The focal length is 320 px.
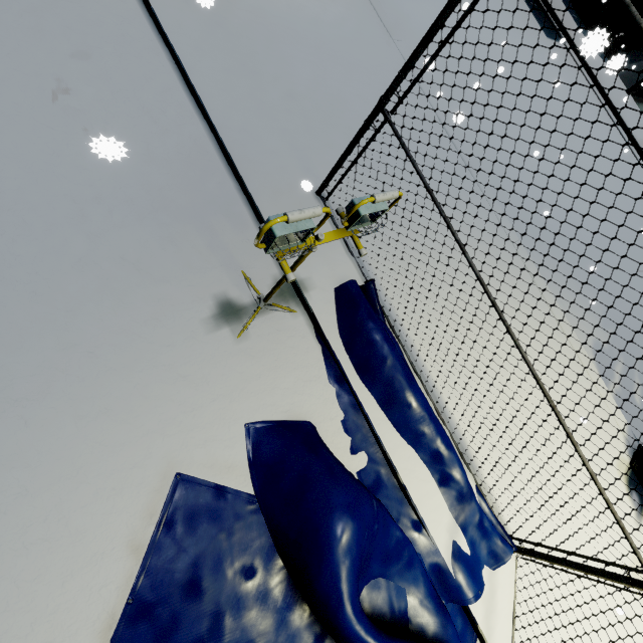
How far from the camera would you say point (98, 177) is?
325 cm

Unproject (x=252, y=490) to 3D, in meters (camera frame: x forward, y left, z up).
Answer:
(3.01, 0.64, -1.58)

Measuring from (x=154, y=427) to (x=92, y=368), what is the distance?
2.37 feet

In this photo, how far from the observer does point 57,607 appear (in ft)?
7.26

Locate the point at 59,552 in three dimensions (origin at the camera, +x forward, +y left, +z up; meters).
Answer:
(2.31, 1.88, -1.66)

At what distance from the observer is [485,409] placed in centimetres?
461

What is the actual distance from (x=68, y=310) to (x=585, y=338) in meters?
9.31

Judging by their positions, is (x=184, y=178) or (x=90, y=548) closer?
(x=90, y=548)

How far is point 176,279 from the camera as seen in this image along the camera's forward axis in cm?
330

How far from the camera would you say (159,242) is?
3332mm

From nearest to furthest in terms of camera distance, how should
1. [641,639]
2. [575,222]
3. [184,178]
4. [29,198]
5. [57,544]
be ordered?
[57,544] → [29,198] → [184,178] → [641,639] → [575,222]

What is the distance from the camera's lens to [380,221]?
481cm

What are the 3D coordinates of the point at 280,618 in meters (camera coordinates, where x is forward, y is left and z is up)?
(2.78, 0.35, -2.57)

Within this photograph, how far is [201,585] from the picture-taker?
2582 mm

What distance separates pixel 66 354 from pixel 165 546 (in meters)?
1.75

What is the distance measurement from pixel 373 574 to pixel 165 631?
1879 millimetres

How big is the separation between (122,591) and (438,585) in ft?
10.2

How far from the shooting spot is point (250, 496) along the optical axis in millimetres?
2975

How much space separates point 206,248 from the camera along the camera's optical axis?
355 centimetres

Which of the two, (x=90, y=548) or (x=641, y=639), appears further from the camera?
(x=641, y=639)

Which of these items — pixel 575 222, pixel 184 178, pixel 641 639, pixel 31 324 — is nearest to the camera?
pixel 31 324

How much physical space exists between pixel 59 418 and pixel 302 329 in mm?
2334

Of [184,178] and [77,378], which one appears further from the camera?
[184,178]
